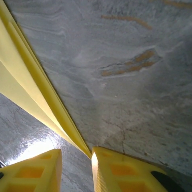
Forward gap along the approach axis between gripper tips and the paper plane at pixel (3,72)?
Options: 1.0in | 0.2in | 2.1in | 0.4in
2.1in
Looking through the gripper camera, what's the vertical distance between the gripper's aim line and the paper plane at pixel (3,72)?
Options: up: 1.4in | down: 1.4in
up: 1.4in
